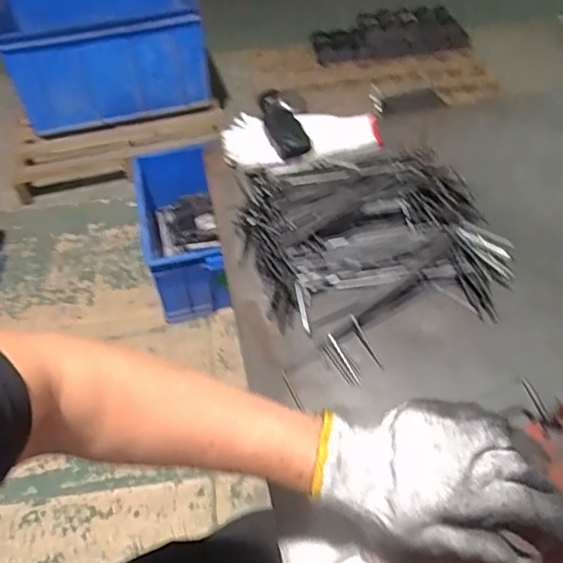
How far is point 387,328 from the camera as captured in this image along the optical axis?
1.825 feet

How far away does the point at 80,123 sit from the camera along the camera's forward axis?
214.9 cm

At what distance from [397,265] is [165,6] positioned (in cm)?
168.3

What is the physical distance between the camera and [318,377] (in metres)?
0.527

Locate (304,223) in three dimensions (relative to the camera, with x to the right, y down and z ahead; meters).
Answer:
(0.026, -0.066, 0.636)

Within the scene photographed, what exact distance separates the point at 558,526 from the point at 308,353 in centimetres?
26.5

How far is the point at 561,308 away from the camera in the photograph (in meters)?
0.563

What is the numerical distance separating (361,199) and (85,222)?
144.0cm

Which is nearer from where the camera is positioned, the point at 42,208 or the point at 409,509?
the point at 409,509

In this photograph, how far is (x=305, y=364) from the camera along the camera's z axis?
541mm

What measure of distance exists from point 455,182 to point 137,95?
1716mm

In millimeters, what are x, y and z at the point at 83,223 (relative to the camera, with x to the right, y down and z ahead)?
(-670, -198, 1880)

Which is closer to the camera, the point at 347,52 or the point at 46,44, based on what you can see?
the point at 46,44

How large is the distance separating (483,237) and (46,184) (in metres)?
1.888

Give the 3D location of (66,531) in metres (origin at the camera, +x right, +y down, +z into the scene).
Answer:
(-0.450, 0.526, 1.166)

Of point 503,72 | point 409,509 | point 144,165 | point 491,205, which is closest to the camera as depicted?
point 409,509

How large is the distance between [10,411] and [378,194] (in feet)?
1.603

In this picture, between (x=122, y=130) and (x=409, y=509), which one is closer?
(x=409, y=509)

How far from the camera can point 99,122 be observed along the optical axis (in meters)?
2.138

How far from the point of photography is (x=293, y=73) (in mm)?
2325

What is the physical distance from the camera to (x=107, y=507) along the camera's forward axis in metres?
1.194

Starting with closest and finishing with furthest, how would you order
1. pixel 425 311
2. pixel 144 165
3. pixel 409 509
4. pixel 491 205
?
1. pixel 409 509
2. pixel 425 311
3. pixel 491 205
4. pixel 144 165

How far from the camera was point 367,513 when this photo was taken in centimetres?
35.8
